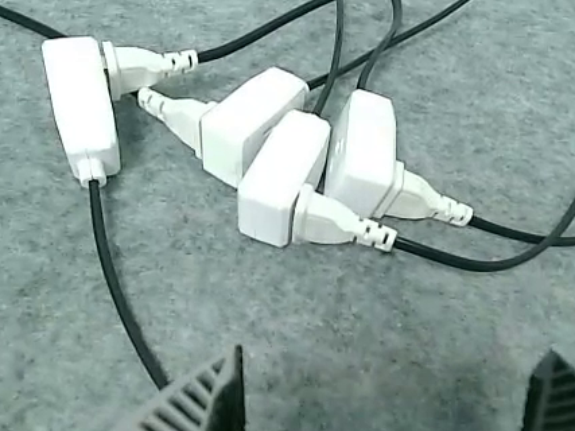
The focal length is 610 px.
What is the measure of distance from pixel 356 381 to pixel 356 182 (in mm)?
62

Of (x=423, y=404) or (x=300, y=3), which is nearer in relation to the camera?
(x=423, y=404)

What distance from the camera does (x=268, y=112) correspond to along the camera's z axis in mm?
199

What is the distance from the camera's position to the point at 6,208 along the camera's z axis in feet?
0.634

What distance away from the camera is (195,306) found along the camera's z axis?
18.4 centimetres

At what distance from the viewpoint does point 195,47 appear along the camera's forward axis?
0.240 m

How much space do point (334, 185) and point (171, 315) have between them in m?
0.066

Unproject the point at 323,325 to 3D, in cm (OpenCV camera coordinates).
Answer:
(1.1, 3.4, 18.5)

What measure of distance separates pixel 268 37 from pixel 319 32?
0.068 ft

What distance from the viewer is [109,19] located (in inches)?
9.49

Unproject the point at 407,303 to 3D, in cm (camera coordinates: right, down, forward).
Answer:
(3.8, 2.8, 19.1)

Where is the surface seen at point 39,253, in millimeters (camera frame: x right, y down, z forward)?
(-75, 12, 187)

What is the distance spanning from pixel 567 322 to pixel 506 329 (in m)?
0.021

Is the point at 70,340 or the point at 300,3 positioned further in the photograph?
the point at 300,3

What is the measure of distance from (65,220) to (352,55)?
0.125 m

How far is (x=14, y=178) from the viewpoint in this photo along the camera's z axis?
0.199 m

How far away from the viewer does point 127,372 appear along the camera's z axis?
17.4 cm

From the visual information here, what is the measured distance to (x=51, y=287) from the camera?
0.182 m

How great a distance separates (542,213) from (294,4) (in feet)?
0.425

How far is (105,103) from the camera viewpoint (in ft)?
0.657
